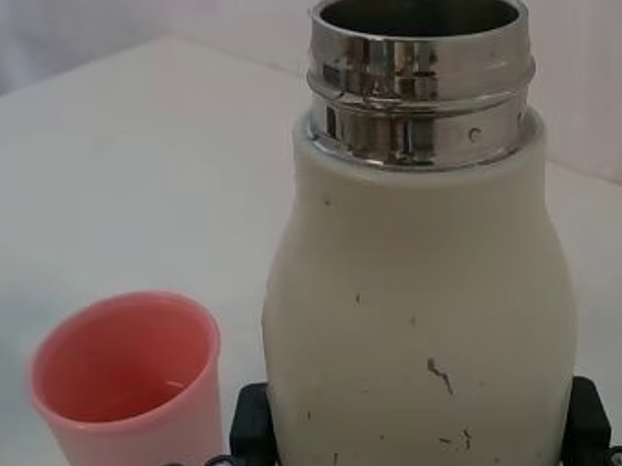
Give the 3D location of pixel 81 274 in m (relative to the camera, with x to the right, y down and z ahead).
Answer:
(-0.136, 0.024, 0.455)

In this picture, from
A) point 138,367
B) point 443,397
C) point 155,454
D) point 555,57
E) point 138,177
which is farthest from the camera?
point 138,177

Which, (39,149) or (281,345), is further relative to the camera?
(39,149)

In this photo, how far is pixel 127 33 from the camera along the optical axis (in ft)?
2.63

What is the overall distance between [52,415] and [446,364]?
0.17m

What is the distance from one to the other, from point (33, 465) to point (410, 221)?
0.28 m

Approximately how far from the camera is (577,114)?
48.1 centimetres

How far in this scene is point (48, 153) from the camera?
585 mm

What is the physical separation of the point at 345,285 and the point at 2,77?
1019 mm

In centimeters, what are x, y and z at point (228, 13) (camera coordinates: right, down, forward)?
(-7.6, -20.6, 67.4)

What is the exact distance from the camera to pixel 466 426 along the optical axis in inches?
5.28

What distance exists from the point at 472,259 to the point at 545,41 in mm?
392

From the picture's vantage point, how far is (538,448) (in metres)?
0.14

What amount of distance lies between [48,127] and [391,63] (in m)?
0.56

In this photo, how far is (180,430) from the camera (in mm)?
263

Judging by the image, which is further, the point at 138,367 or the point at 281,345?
the point at 138,367

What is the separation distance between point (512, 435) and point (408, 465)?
0.068 ft

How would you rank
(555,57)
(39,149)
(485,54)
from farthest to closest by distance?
1. (39,149)
2. (555,57)
3. (485,54)

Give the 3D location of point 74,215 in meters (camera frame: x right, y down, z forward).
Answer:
(-0.159, -0.013, 0.510)

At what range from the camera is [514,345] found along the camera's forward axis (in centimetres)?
13.0

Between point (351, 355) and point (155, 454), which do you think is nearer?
point (351, 355)

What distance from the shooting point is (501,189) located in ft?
0.39

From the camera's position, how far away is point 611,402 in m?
0.34
